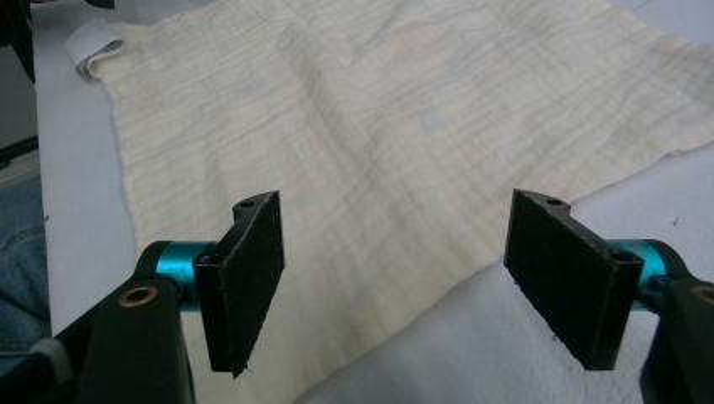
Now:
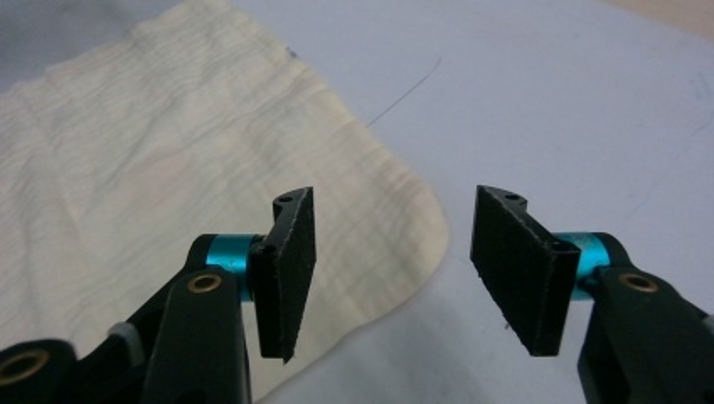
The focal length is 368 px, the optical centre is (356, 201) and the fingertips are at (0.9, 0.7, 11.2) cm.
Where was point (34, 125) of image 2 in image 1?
[286, 6]
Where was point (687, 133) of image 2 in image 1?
out of view
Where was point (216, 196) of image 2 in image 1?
[485, 53]
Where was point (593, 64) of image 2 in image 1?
out of view
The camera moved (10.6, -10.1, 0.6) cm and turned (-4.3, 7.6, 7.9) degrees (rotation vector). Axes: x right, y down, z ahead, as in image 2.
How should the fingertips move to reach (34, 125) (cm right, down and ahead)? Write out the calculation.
Match in image 1: (286, 6)
Lens distortion: small
Without the rotation = (286, 6) rotated by (4.3, -7.6, -7.9) degrees = (199, -24)
Parallax in x = 199 − 34 = 165 px
Pixels from centre = 199 − 356 = -157 px
Depth = (focal length × move right − pixels from centre × move ahead) / parallax = (368 × 10.6 − (-157) × 0.6) / 165 = (3900.8 − (-94.2)) / 165 = 3995 / 165 = 24.2 cm
Right of the camera ≈ -21.4 cm
Down from the camera ≈ -5.1 cm
Offset = (right, down, depth) − fingertips = (-21.4, -5.1, 24.2) − (0.9, 0.7, 11.2) = (-22.3, -5.8, 13.0) cm
Is that point where the fingertips would close? no
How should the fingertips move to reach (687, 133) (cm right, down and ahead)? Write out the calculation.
Match in image 1: out of view, so can't triangulate
Depth ≈ 18.4 cm
Right of the camera ≈ 16.8 cm
Down from the camera ≈ -3.4 cm
Offset = (right, down, depth) − fingertips = (16.8, -3.4, 18.4) − (0.9, 0.7, 11.2) = (15.9, -4.1, 7.2) cm
Is that point where the fingertips would close? no
